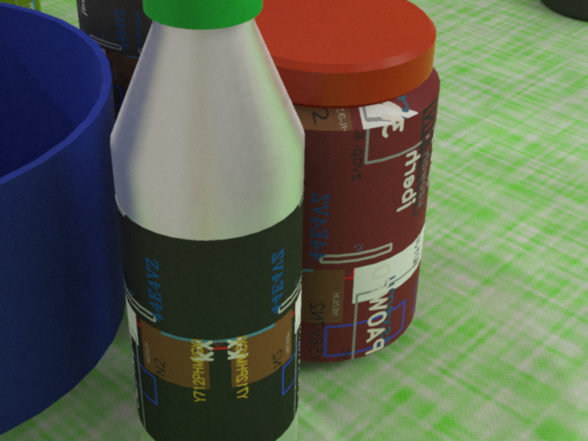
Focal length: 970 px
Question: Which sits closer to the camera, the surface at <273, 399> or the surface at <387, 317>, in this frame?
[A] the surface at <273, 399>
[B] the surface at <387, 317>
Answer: A

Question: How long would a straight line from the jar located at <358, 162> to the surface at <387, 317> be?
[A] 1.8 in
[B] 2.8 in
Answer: B

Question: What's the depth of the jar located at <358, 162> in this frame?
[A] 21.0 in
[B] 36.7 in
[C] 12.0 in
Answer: C

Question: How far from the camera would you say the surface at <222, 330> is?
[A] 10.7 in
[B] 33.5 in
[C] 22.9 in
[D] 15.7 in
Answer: A

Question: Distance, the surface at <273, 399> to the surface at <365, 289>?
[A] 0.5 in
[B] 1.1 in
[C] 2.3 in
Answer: C

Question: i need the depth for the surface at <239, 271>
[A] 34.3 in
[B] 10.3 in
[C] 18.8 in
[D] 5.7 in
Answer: B

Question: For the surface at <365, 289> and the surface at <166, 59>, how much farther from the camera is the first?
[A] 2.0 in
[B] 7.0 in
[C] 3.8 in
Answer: C

